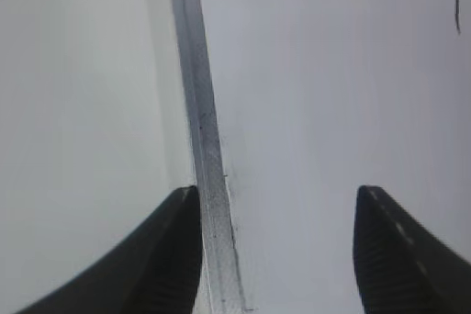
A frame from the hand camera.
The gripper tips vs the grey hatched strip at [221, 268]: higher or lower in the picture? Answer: higher
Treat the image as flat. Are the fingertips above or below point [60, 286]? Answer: above
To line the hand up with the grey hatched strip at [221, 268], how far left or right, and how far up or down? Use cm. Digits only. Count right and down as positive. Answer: -3.0, 10.7
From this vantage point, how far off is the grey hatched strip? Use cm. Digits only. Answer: 25.5
